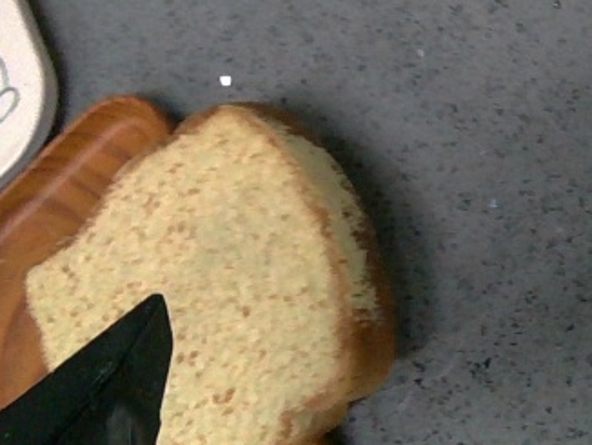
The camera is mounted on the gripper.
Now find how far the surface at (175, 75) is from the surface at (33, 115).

69 mm

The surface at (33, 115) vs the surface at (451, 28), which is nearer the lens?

The surface at (451, 28)

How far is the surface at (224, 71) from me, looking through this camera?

283 mm

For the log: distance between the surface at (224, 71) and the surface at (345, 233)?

112 mm

